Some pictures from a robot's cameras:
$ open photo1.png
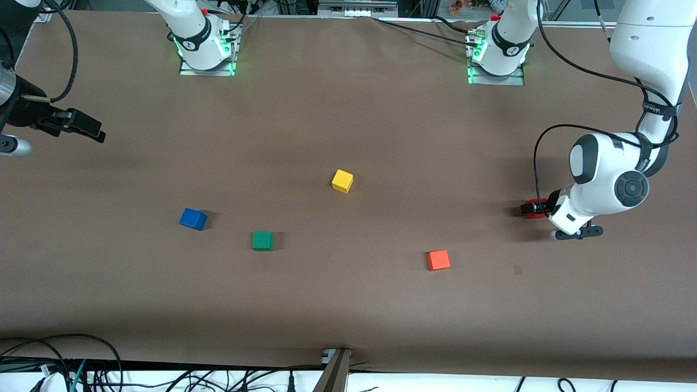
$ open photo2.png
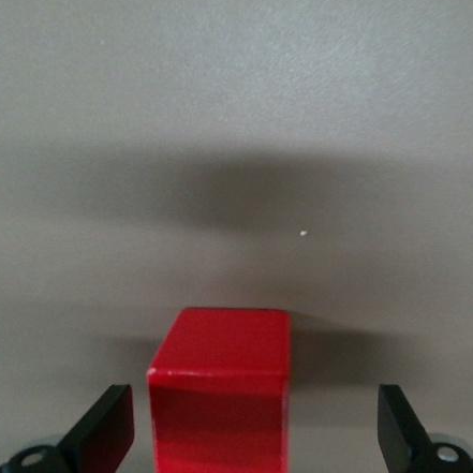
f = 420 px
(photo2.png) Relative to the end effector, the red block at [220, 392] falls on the left.
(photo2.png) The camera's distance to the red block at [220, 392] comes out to 144 mm.
